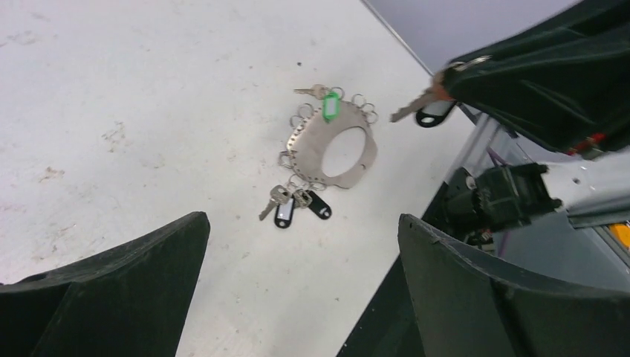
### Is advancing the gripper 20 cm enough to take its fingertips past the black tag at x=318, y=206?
yes

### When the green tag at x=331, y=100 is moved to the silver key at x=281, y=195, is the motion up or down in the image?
down

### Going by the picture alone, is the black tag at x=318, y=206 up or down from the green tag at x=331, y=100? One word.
down

